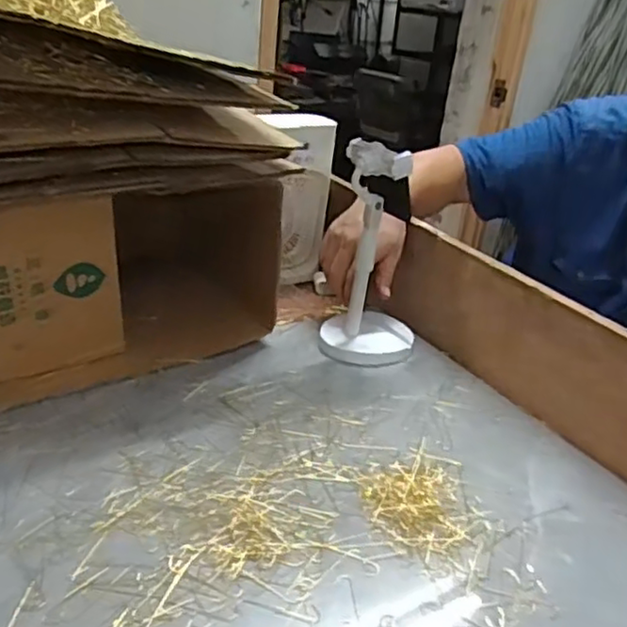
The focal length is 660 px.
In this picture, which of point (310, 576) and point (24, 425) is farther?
point (24, 425)

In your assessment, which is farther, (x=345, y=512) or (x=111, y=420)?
(x=111, y=420)

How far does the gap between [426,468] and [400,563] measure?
12.0 centimetres

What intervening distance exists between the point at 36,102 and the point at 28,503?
36.4cm

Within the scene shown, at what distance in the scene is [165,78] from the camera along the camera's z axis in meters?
0.659

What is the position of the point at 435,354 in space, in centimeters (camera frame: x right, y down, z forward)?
(16.1, 5.4, 86.8)

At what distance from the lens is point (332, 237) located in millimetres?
880

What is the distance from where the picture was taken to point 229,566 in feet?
1.722

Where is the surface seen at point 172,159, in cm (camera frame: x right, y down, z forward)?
(-13.9, -15.2, 64.9)

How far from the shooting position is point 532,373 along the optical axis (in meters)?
0.784

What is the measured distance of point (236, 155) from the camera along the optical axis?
2.268 ft

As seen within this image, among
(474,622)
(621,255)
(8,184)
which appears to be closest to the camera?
(474,622)

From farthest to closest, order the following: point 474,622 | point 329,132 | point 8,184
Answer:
point 329,132
point 8,184
point 474,622

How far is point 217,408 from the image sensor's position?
714 mm

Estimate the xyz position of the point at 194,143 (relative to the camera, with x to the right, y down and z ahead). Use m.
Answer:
(-0.119, -0.169, 0.654)

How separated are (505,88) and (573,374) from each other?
1078mm

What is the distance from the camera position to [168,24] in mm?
1083

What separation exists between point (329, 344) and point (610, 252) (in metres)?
0.565

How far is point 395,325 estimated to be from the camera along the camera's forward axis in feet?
2.942

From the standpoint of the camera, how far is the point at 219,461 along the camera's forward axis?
25.16 inches

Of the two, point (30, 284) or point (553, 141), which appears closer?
point (30, 284)

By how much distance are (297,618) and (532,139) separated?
34.07 inches

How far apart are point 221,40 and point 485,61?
0.834 meters
